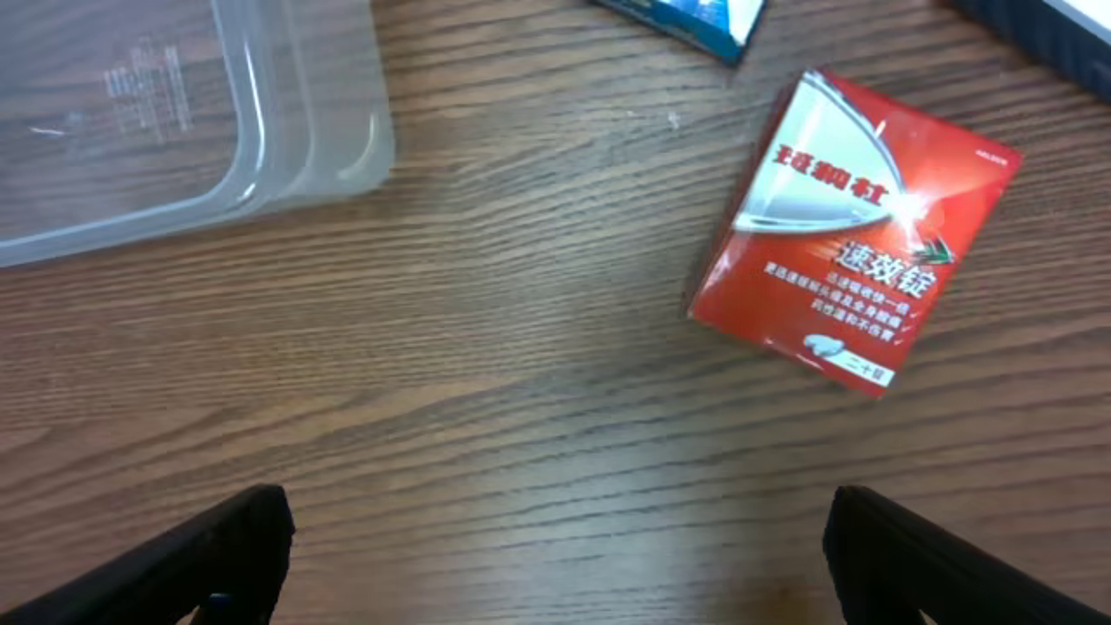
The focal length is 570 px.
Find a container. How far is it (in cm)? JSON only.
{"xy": [195, 110], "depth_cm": 24.4}
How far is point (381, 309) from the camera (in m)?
0.247
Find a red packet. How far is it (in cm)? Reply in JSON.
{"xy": [877, 183], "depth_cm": 17.5}
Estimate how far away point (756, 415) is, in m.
0.226
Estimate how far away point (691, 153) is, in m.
0.212
